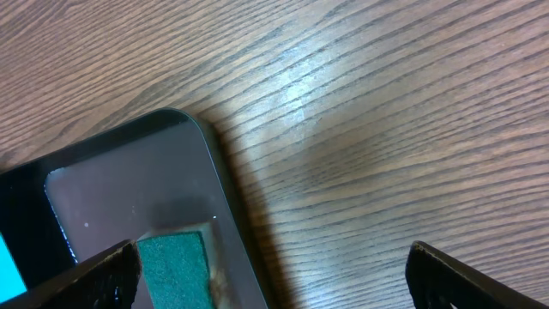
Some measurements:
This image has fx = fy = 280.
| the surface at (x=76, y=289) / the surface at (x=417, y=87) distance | 20 cm |
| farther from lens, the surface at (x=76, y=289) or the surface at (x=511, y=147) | the surface at (x=511, y=147) |
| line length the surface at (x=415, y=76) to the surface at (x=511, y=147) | 8 cm |
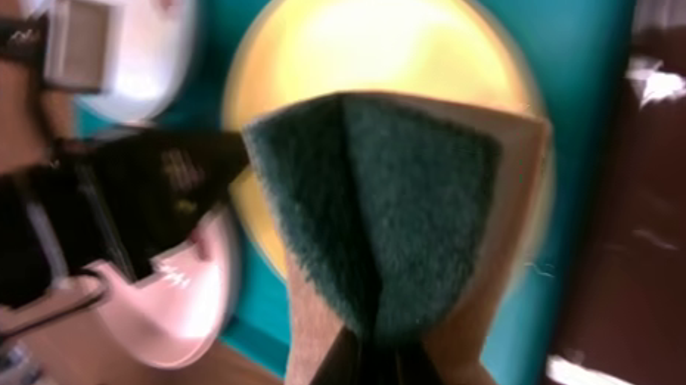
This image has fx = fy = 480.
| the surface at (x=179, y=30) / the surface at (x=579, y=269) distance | 29 cm |
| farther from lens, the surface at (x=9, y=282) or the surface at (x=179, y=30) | the surface at (x=179, y=30) |
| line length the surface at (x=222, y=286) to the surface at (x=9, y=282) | 14 cm |
